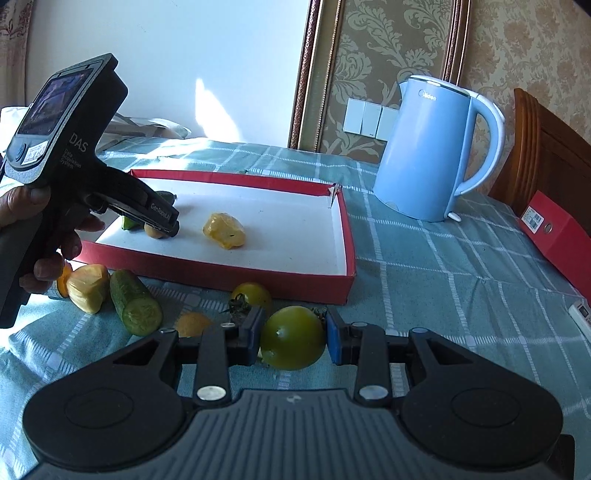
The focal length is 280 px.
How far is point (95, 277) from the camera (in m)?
0.20
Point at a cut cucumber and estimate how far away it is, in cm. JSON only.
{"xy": [138, 309], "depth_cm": 17.8}
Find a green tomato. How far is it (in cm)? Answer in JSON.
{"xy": [292, 337], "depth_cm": 11.8}
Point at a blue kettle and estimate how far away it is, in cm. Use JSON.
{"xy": [421, 172], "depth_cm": 39.8}
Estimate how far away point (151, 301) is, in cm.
18.6
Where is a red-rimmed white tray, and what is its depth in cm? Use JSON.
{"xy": [298, 250], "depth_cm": 30.2}
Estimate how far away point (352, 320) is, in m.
0.23
